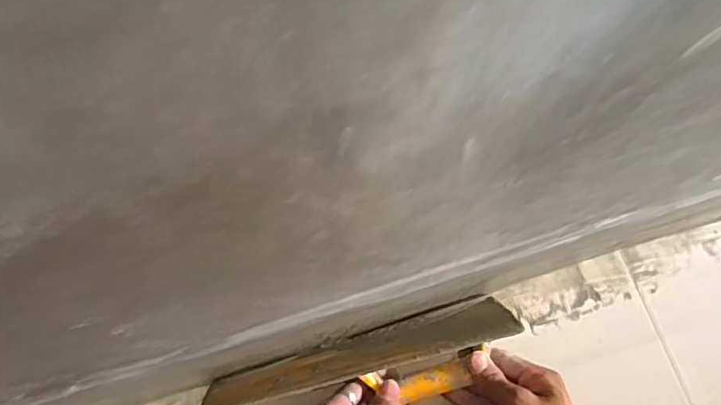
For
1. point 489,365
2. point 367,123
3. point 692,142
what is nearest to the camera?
point 367,123

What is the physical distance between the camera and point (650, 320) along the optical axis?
598 millimetres

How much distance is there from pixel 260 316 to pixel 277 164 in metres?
0.22

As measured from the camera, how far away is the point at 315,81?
10.8 centimetres

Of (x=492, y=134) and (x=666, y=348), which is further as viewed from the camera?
(x=666, y=348)

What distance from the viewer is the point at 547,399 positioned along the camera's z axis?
1.601ft

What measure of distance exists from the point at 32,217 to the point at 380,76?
0.266 ft

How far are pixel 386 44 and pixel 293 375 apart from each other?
1.573ft

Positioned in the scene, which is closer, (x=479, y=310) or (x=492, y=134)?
(x=492, y=134)

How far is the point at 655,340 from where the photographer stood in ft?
1.94

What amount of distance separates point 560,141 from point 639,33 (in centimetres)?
6.3

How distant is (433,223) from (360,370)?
29.3cm

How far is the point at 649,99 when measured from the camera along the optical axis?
0.18m

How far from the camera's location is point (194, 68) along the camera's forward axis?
92mm

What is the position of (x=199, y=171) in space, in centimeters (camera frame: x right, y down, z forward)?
(-3.7, -0.7, 13.0)

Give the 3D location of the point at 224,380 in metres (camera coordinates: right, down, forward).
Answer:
(-0.140, 0.183, 0.576)

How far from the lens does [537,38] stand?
0.12 metres

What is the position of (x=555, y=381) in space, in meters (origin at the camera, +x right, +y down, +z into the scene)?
(0.174, 0.160, 0.512)

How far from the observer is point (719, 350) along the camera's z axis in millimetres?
589

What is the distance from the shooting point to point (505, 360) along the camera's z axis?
1.786ft

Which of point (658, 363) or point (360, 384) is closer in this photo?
point (360, 384)

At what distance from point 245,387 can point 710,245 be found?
509 millimetres

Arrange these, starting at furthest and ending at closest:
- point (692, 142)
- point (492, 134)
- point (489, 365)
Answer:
point (489, 365) → point (692, 142) → point (492, 134)
